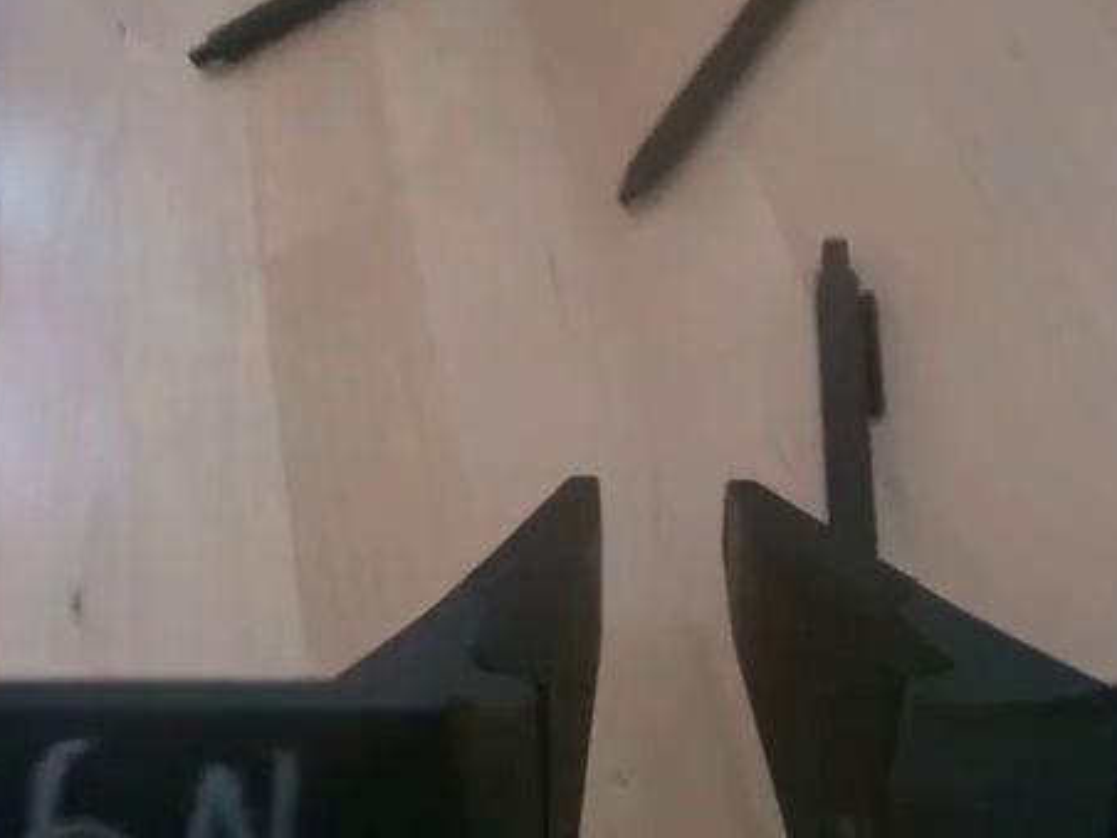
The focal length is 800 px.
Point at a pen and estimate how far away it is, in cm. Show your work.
Pixel: (846, 381)
Edges: (821, 400), (881, 397)
Apparent span = sqrt((881 - 821)**2 + (400 - 397)**2) = 60 px
Actual span ~ 1.4 cm
Distance from the camera = focal length * actual span / apparent span = 800 * 1.4 / 60 = 18.7 cm
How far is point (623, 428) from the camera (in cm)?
19.7
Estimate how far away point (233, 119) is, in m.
0.262
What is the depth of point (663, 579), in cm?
18.3
